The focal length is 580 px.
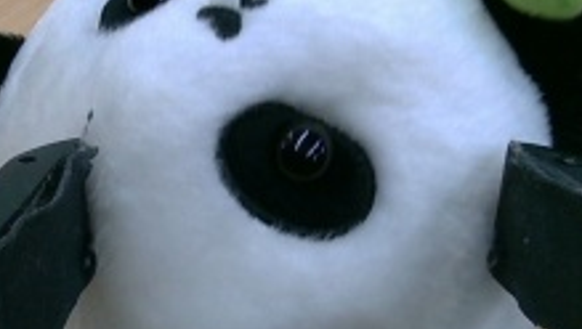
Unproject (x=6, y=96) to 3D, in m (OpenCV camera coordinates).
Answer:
(-0.064, -0.015, 0.125)

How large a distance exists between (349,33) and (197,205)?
4.0 cm

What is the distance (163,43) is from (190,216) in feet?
0.104

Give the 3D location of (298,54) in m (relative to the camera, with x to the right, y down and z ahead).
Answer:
(0.001, -0.019, 0.101)

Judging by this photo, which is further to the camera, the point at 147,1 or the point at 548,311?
the point at 147,1

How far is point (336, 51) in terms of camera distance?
0.101 m

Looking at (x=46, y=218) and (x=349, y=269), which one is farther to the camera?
(x=349, y=269)

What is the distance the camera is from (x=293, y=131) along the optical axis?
9.1 cm

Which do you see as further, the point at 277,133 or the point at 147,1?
the point at 147,1

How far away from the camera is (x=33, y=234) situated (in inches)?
2.84

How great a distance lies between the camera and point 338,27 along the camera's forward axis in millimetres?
102

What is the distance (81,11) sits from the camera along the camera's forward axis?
0.386 feet

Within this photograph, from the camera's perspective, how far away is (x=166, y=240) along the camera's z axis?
0.100 metres

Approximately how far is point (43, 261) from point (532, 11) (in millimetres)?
90

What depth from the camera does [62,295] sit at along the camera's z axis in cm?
8.2

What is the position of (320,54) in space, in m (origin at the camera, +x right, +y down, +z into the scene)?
(0.005, -0.019, 0.101)

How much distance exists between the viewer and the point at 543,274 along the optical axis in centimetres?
8.2

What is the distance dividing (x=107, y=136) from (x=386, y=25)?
0.053 metres

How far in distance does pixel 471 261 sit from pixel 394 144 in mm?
22

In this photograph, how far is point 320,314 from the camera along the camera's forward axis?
0.323ft

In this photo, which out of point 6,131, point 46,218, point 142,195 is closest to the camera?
point 46,218

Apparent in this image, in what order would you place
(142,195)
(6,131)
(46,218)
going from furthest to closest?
1. (6,131)
2. (142,195)
3. (46,218)

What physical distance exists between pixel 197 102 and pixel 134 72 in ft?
0.045
